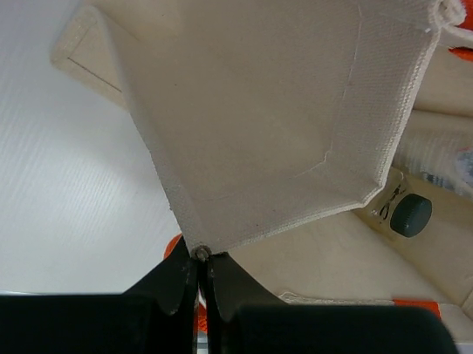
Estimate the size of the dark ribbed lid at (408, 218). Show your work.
Physical size ≈ 3.5 cm
Opposite edges: (401, 234), (420, 196)
Size in the image = √((420 − 401)² + (234 − 196)²) = 42 px
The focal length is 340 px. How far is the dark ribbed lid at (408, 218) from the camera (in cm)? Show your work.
Distance = focal length × physical size ÷ size in the image = 340 × 3.5 ÷ 42 = 28.3 cm
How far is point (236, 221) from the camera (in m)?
0.121
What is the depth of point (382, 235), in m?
0.298
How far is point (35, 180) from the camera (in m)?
0.281
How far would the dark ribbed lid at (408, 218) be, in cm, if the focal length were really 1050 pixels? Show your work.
Distance = focal length × physical size ÷ size in the image = 1050 × 3.5 ÷ 42 = 87.5 cm
